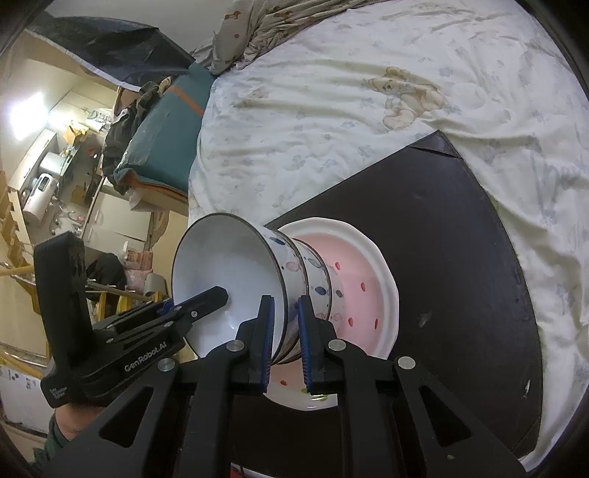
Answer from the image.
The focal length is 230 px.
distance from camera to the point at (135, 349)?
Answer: approximately 9.8 cm
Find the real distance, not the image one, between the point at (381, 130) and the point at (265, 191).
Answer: approximately 21.2 cm
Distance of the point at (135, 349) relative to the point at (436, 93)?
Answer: approximately 39.4 cm
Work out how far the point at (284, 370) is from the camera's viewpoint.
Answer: approximately 22.1 cm
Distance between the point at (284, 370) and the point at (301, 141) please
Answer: approximately 34.3 cm
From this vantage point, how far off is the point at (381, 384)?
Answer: approximately 6.1 cm
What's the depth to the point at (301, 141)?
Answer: approximately 35.6 cm
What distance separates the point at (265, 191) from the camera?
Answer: approximately 37.6 cm
